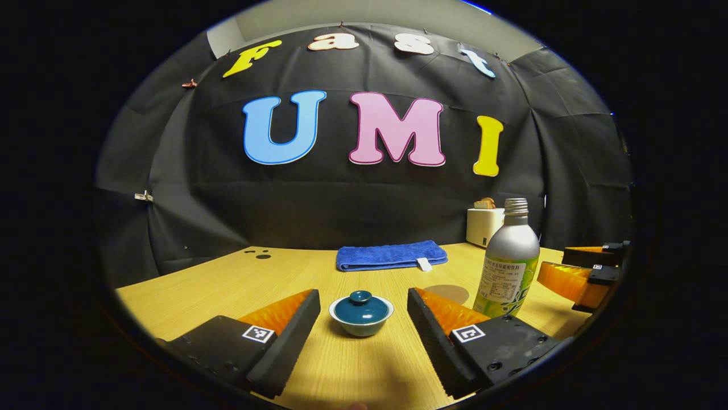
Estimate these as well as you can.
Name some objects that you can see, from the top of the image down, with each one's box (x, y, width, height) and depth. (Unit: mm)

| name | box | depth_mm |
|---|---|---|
| colorful letter sign | [242, 91, 84, 74] | 560 |
| colorful letter sign | [349, 92, 96, 74] | 573 |
| colorful letter sign | [473, 116, 30, 61] | 642 |
| blue towel | [336, 240, 112, 32] | 525 |
| round brown coaster | [424, 285, 45, 19] | 272 |
| teal lidded bowl | [329, 290, 65, 47] | 180 |

